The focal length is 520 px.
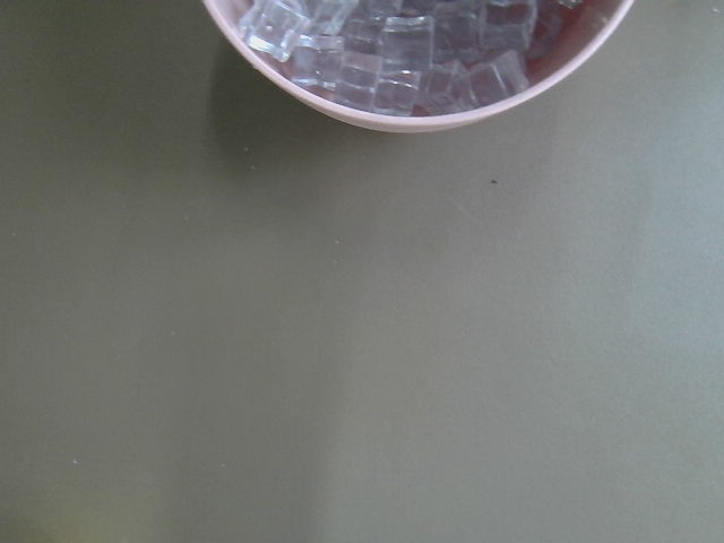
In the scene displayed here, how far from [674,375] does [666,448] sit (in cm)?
4.4

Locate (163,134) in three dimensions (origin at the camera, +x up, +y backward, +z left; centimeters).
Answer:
(8.3, -31.8, 12.2)

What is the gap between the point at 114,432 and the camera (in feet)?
1.034

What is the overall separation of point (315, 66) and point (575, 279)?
0.630 feet

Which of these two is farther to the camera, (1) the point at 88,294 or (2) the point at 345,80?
(1) the point at 88,294

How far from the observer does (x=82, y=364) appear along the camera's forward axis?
0.316m

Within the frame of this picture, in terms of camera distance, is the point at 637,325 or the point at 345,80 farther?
the point at 637,325

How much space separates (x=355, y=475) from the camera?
31.2 centimetres

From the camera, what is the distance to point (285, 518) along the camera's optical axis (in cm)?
31.2

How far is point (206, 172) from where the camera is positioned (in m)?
0.317

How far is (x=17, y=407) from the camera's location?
316mm

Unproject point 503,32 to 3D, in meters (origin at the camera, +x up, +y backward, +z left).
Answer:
(0.116, -0.255, -0.069)

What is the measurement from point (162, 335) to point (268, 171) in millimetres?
118

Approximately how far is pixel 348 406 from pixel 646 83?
0.264 meters

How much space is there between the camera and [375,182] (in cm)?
31.6

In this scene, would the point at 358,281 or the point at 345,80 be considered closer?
the point at 345,80

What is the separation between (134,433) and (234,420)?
0.202ft

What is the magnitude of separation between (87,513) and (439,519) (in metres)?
0.212

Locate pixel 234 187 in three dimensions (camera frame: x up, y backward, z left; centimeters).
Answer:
(5.0, -31.7, 7.8)

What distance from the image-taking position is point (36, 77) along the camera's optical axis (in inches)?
12.59

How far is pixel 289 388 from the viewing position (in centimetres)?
31.4
